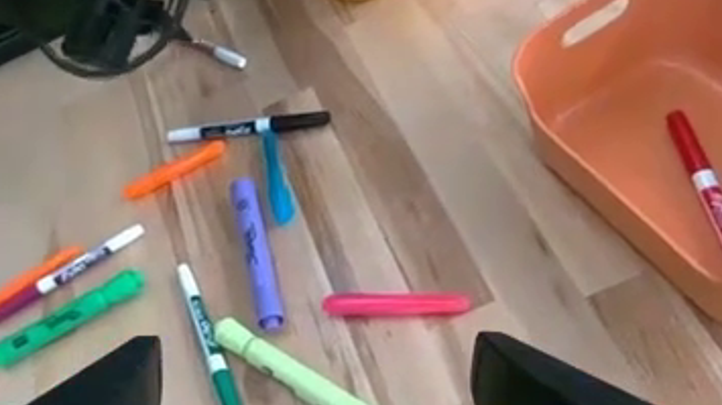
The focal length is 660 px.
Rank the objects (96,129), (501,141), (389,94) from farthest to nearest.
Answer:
1. (96,129)
2. (389,94)
3. (501,141)

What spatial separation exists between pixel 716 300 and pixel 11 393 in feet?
1.421

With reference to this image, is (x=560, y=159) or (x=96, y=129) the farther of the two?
(x=96, y=129)

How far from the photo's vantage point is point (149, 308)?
1.458 feet

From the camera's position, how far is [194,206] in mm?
489

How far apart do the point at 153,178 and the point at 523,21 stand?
30.4 centimetres

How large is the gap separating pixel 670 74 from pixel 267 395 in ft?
1.079

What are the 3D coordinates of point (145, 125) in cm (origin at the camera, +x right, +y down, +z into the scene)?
(-18.5, -6.7, 55.2)

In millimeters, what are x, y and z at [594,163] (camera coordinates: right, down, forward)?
(143, -23, 439)

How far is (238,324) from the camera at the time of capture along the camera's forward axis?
0.423m

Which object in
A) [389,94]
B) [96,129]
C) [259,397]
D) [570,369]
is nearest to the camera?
[570,369]

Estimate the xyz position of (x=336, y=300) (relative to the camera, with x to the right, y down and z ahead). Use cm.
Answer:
(-1.6, 6.1, 41.0)

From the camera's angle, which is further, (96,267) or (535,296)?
(96,267)

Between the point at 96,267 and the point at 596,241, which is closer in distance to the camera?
the point at 596,241

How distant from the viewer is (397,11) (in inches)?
22.08

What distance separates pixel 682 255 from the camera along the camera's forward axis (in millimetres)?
342

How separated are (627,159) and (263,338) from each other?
0.250 metres

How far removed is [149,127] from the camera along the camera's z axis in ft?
1.801

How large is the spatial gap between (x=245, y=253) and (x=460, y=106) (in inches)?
7.28

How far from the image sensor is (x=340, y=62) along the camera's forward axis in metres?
0.542

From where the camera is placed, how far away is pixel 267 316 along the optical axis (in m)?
0.406

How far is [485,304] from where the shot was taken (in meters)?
0.401

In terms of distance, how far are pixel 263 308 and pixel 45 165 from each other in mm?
276
